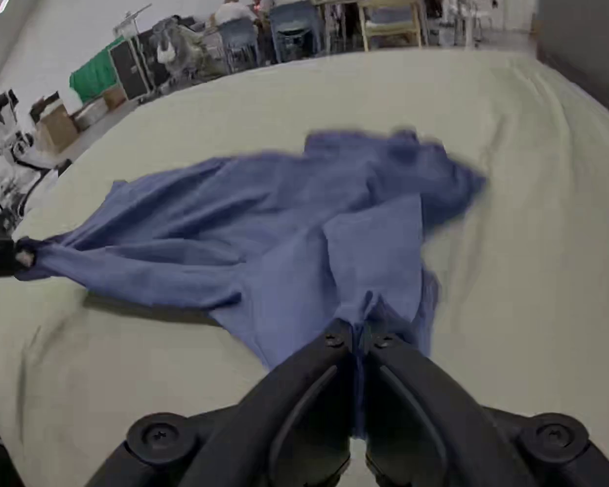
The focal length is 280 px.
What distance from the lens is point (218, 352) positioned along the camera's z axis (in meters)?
0.243

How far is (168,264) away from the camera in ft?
0.999

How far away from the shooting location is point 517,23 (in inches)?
122.74

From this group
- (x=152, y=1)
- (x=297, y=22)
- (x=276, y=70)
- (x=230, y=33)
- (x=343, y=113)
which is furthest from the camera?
(x=152, y=1)

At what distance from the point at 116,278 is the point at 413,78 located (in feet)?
2.277

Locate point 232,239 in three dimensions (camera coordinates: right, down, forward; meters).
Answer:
(-0.082, -0.003, 0.313)

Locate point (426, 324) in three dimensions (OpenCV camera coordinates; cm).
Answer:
(9.2, 6.6, 19.9)

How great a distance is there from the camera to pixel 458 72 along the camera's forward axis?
524mm

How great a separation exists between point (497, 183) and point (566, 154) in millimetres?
146

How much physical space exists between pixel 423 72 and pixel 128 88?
5.758 metres

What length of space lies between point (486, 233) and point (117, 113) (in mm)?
7381

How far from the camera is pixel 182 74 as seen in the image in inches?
121.60

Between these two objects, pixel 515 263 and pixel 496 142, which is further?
pixel 496 142

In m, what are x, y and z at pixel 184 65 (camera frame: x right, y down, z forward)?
(-1.682, -2.213, 2.970)

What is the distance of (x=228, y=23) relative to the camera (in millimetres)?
2516

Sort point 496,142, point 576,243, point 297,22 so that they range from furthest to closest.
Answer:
point 297,22, point 496,142, point 576,243

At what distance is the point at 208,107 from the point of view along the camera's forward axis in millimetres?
790

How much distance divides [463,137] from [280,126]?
345 millimetres

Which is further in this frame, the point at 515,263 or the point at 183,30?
the point at 183,30

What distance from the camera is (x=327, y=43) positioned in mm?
2625

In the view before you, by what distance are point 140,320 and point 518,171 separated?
1.628 ft

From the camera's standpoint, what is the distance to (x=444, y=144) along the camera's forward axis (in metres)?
0.346

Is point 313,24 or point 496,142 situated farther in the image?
point 313,24
